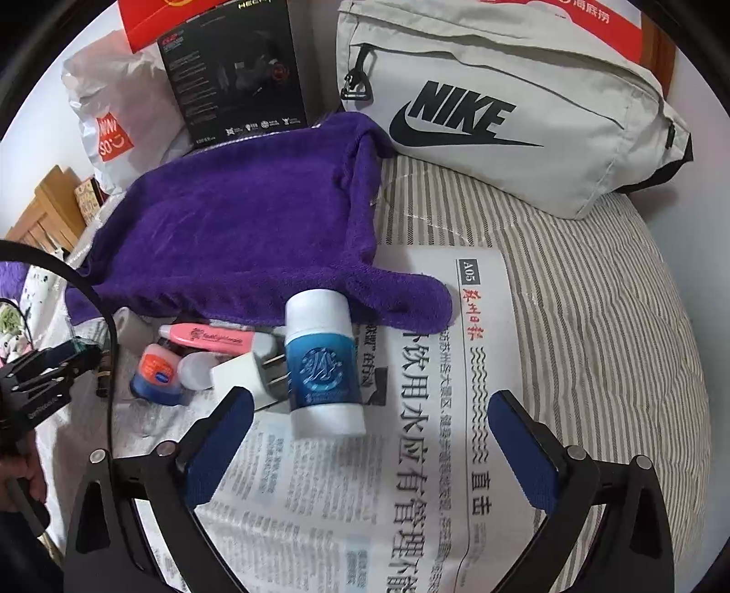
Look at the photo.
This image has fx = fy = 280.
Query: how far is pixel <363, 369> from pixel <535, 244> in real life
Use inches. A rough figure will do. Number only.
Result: 7
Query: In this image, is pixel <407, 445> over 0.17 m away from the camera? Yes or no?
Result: no
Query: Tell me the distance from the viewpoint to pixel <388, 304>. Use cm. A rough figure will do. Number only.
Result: 15
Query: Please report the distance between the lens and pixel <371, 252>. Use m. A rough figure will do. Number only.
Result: 0.15
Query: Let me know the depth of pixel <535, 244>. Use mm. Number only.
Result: 203
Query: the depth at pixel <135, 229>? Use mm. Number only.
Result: 250
